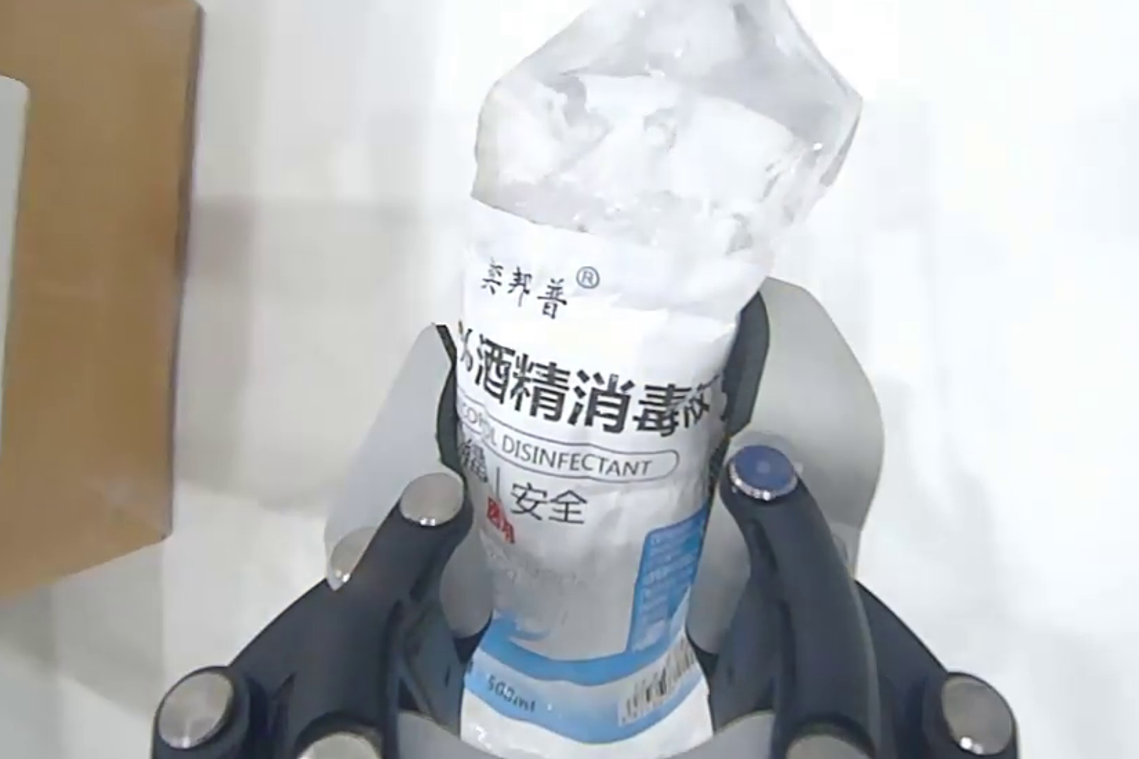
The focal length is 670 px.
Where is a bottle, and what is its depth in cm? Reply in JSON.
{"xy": [649, 160], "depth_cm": 7.9}
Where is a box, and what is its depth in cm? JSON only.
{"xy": [42, 464], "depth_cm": 24.7}
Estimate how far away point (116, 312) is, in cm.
26.8
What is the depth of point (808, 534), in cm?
7.4
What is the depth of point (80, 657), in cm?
33.1
